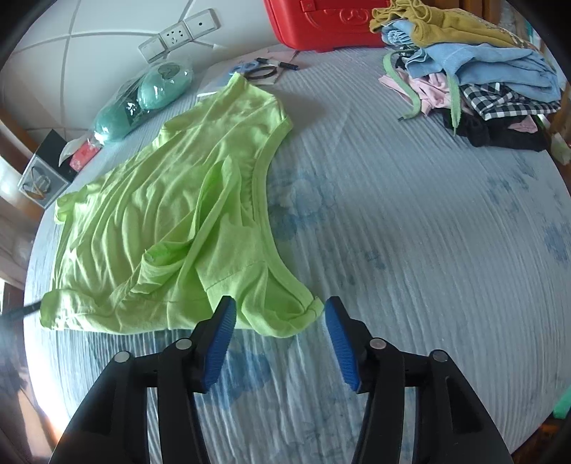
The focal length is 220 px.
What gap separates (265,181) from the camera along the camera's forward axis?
212 mm

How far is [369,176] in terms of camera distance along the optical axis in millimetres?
193

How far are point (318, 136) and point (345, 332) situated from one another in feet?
0.705

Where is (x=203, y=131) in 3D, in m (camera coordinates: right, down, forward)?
(-0.109, -0.157, 0.268)

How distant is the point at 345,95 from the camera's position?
25.2cm

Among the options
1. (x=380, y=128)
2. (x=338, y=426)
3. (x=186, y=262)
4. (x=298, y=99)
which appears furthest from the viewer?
(x=298, y=99)

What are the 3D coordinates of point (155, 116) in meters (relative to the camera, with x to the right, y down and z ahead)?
(-0.288, -0.291, 0.381)

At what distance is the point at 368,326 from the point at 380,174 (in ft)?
0.459

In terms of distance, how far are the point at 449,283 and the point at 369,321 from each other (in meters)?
0.077

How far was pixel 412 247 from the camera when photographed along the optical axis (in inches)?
6.21

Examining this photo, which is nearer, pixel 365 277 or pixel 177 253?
pixel 365 277

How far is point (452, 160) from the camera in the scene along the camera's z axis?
0.176 metres

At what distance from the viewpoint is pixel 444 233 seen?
154 mm

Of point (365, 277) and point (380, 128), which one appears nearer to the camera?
point (365, 277)

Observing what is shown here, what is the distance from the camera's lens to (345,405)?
0.408ft

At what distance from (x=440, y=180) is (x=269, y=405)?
10.14 inches

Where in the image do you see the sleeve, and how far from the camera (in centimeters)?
[286,307], 15.4 centimeters

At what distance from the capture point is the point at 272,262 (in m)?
0.171
